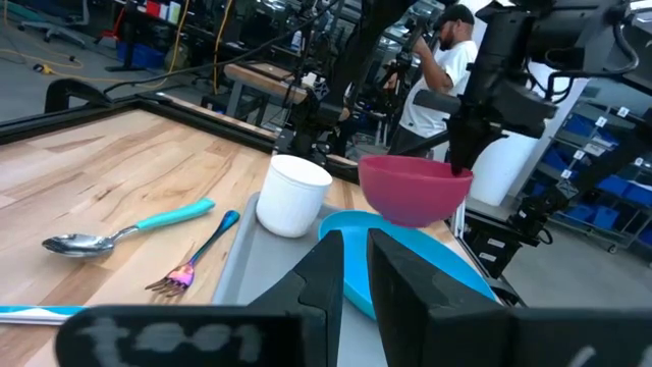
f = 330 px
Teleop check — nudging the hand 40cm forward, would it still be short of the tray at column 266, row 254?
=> no
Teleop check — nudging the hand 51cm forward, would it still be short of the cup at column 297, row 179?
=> no
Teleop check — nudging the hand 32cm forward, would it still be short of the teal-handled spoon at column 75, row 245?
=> no
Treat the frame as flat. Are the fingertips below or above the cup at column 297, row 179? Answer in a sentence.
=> In the frame, the fingertips are below the cup at column 297, row 179.
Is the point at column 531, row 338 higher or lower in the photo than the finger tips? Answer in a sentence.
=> The point at column 531, row 338 is lower in the photo.
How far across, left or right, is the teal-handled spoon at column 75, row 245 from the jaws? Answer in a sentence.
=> The side-to-side move that centers the gripper on the teal-handled spoon at column 75, row 245 is 23cm to the left.
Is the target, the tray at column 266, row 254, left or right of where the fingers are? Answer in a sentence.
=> Relative to my fingers, the tray at column 266, row 254 is on my left.
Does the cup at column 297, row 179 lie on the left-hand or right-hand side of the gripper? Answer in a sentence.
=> To grasp the cup at column 297, row 179, the jaws have to slide left.
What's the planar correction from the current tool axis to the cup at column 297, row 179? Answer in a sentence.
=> The in-plane displacement from the gripper axis to the cup at column 297, row 179 amounts to 5cm to the left and 8cm down.
